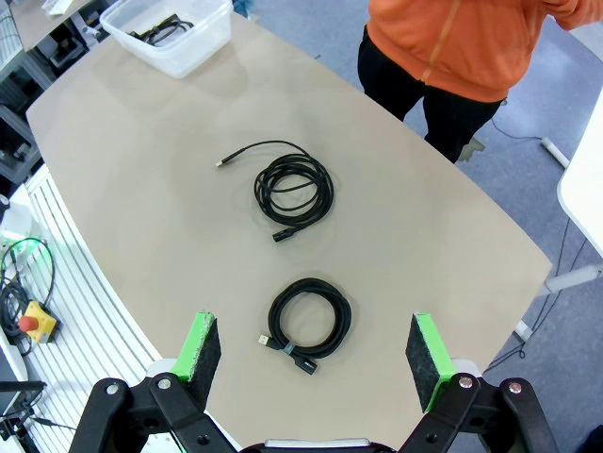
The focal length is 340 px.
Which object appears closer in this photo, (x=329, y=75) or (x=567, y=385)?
(x=329, y=75)

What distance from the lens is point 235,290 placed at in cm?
53.4

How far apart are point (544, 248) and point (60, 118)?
77.95 inches

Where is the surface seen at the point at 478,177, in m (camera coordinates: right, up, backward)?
(0.862, 0.281, -1.529)

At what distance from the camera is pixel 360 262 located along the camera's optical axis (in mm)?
538

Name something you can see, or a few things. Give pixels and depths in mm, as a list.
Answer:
- tighter coil (310, 324): 513 mm
- red stop button (33, 323): 595 mm

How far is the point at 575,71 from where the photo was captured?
1.751 m

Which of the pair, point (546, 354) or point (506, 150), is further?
point (506, 150)

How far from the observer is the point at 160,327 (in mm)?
520

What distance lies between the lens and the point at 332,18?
1932 millimetres

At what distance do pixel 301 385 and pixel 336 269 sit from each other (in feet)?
0.621

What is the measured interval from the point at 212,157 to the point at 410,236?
37.9 cm

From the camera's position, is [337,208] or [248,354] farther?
[337,208]

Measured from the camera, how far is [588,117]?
64.03 inches

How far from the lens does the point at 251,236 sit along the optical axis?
0.558m

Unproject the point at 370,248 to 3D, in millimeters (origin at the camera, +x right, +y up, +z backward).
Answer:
(107, -22, -544)

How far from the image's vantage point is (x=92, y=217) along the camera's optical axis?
1.914ft

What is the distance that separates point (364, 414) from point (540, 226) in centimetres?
150.1
